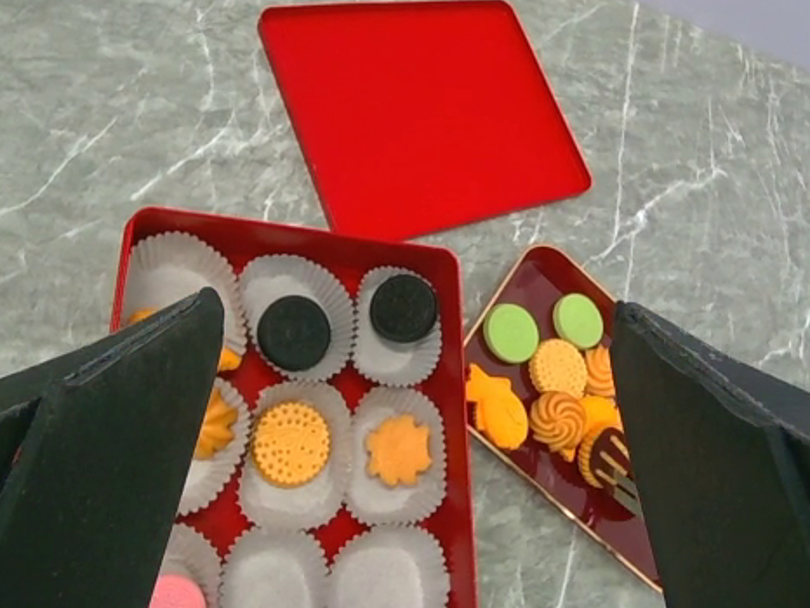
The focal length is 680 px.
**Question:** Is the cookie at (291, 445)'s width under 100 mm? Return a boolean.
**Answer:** true

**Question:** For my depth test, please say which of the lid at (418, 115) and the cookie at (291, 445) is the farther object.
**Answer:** The lid is further away.

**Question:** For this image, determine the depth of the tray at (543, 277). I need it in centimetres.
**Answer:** Maybe 54.1 cm.

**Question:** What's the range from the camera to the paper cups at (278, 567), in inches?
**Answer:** It's roughly 14.8 in from the lens.

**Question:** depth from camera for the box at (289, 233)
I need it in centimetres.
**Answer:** The camera is 40.5 cm from the box at (289, 233).

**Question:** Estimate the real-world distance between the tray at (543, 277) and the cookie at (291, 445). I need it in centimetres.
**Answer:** That's roughly 23.9 cm.

